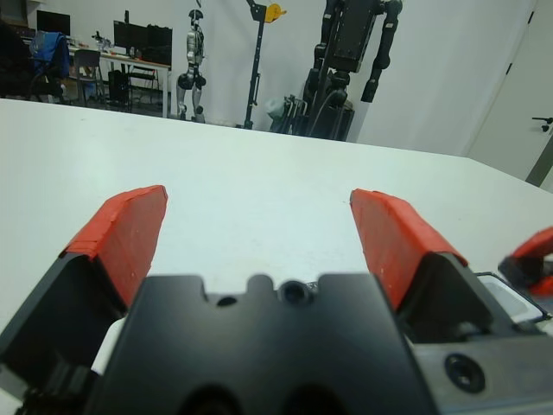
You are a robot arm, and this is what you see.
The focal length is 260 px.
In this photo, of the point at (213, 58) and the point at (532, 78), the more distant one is the point at (213, 58).
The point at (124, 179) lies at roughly 0.29 meters from the camera.
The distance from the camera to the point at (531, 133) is 1.80 meters.
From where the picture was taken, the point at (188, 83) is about 2.13 meters away.
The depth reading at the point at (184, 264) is 0.19 meters.
